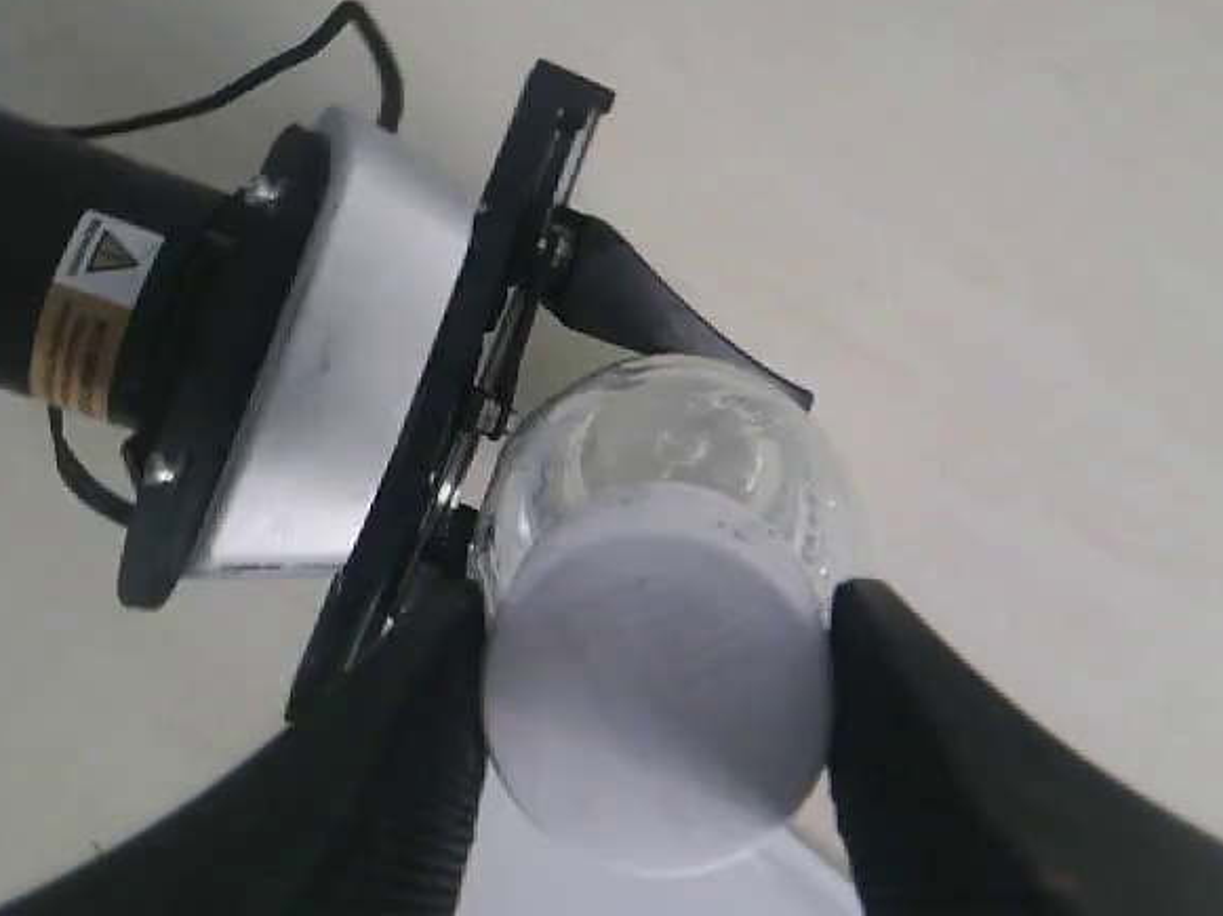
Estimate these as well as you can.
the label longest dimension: 3.9cm
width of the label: 1.5cm
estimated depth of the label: 19.6cm
